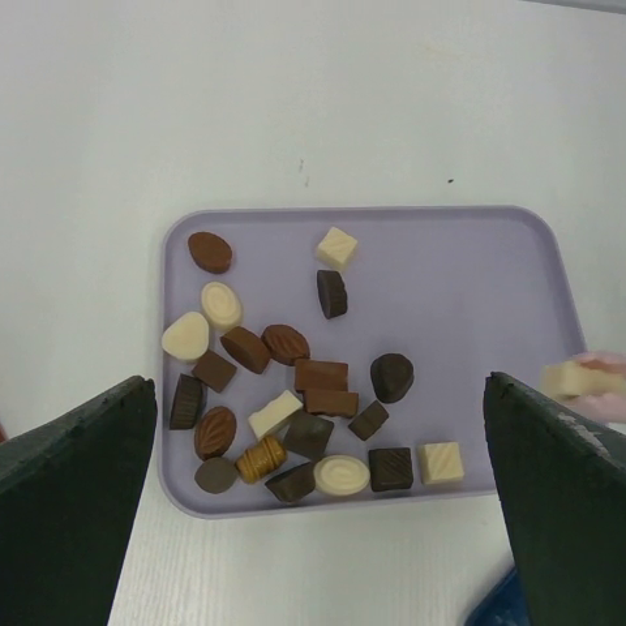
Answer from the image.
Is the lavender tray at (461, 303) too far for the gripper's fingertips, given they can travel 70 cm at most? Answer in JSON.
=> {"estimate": false}
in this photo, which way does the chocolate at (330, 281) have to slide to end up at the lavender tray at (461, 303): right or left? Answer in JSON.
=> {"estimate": "right"}
